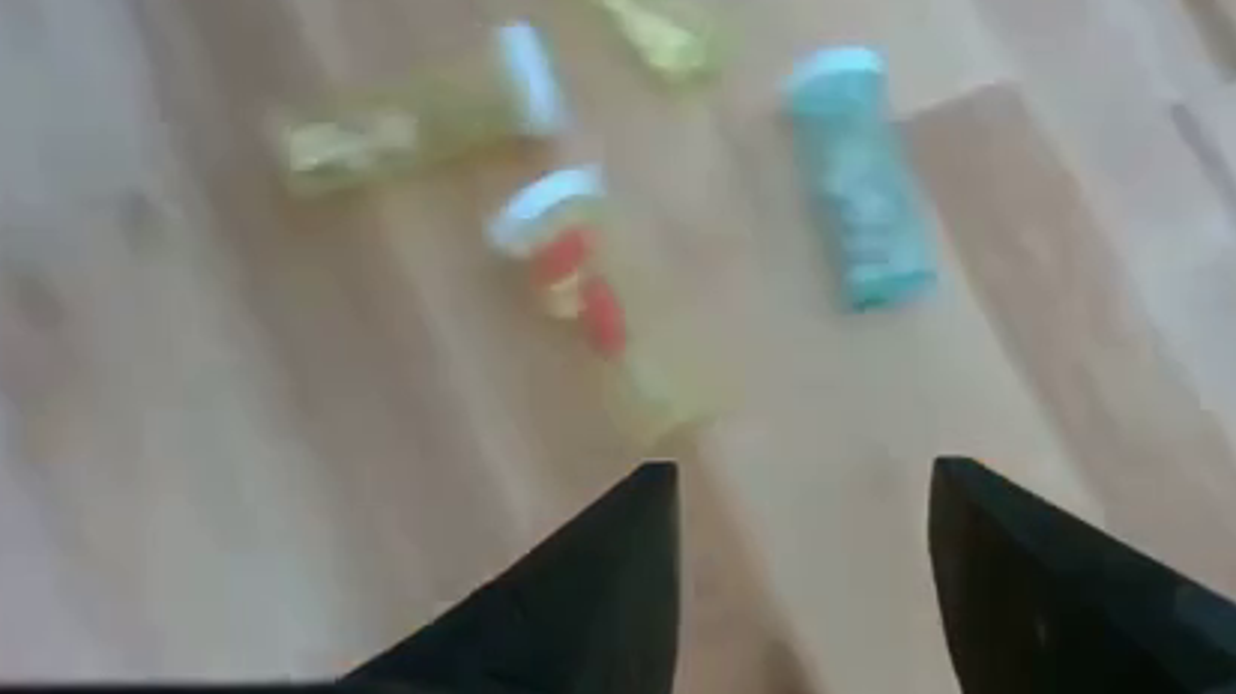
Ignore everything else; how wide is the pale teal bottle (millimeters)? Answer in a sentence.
The true width of the pale teal bottle is 25 mm.

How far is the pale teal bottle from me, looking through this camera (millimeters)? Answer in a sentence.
Looking through the camera, the pale teal bottle is about 244 mm away.

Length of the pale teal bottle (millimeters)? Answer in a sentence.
The physical length of the pale teal bottle comes to roughly 65 mm.

